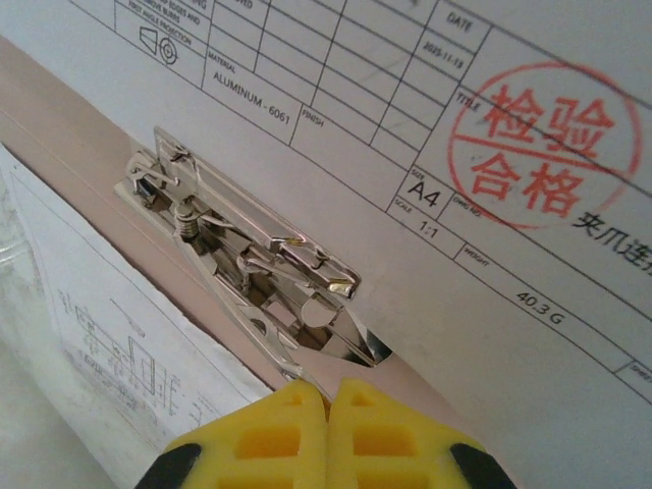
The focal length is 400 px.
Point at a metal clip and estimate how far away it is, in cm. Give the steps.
Pixel: (283, 289)
Opposite edges: (157, 150), (357, 363)
Apparent size = √((357 - 157)² + (363 - 150)²) = 292 px
Physical size ≈ 8.5 cm
Depth = focal length × physical size / apparent size = 400 × 8.5 / 292 = 11.6 cm
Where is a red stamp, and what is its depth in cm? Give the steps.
Pixel: (542, 155)
Opposite edges: (520, 68), (567, 218)
Apparent size = √((567 - 520)² + (218 - 68)²) = 157 px
Physical size ≈ 2.4 cm
Depth = focal length × physical size / apparent size = 400 × 2.4 / 157 = 6.1 cm
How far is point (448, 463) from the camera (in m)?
0.059
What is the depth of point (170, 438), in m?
0.273
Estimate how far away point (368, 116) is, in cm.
7.4
